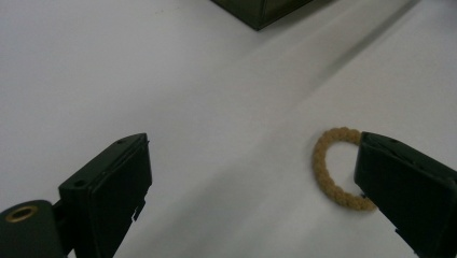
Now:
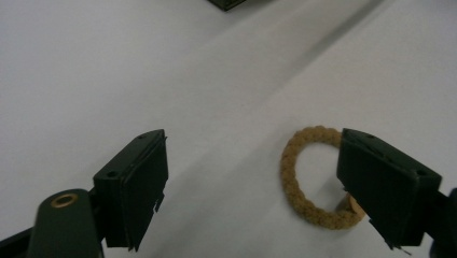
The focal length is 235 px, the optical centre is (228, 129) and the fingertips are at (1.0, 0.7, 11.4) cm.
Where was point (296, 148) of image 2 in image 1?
[326, 145]
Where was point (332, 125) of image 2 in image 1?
[354, 126]
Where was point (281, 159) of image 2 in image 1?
[313, 153]
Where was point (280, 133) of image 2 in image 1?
[310, 133]
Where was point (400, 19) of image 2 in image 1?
[410, 39]
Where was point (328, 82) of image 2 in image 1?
[348, 91]
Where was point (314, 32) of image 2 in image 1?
[334, 50]
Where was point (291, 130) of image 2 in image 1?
[320, 130]
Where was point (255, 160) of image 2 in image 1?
[291, 154]
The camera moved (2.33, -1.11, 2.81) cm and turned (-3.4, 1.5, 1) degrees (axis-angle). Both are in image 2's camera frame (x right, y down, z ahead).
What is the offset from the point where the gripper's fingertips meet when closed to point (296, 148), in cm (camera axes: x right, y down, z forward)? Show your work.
Same point in image 1: (326, 145)
Lens distortion: small
With the camera's turn undone = (326, 145) rotated by (3.4, -1.5, -1) degrees = (319, 129)
Shift in x = 319 − 296 = 23 px
Pixels from centre = 319 − 228 = 91 px
Depth = (focal length × move right − pixels from centre × move ahead) / shift = (235 × 2.33 − 91 × 2.81) / 23 = (547.55 − 255.71) / 23 = 291.84 / 23 = 12.7 cm
Right of the camera = (x − centre x) × depth / focal length = (296 − 228) × 12.7 / 235 = 3.7 cm
Down from the camera = (y − centre y) × depth / focal length = (148 − 129) × 12.7 / 235 = 1.0 cm
Offset = (right, down, depth) − fingertips = (3.7, 1.0, 12.7) − (1.0, 0.7, 11.4) = (2.7, 0.3, 1.3) cm
Between the fingers? maybe
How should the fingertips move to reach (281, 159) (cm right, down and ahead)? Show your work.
Same point in image 1: (313, 153)
Lens distortion: small
With the camera's turn undone = (313, 153) rotated by (3.4, -1.5, -1) degrees = (306, 137)
Shift in x = 306 − 281 = 25 px
Pixels from centre = 306 − 228 = 78 px
Depth = (focal length × move right − pixels from centre × move ahead) / shift = (235 × 2.33 − 78 × 2.81) / 25 = (547.55 − 219.18) / 25 = 328.37 / 25 = 13.1 cm
Right of the camera = (x − centre x) × depth / focal length = (281 − 228) × 13.1 / 235 = 3.0 cm
Down from the camera = (y − centre y) × depth / focal length = (159 − 129) × 13.1 / 235 = 1.7 cm
Offset = (right, down, depth) − fingertips = (3.0, 1.7, 13.1) − (1.0, 0.7, 11.4) = (2.0, 1.0, 1.7) cm
Between the fingers? maybe
